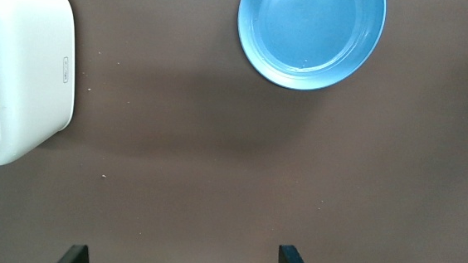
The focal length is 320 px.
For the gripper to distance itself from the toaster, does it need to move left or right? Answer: right
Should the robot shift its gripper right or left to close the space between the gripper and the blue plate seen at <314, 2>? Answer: right
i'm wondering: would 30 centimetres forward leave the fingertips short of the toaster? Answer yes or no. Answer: no
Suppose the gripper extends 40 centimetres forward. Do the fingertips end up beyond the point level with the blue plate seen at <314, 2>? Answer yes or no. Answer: yes
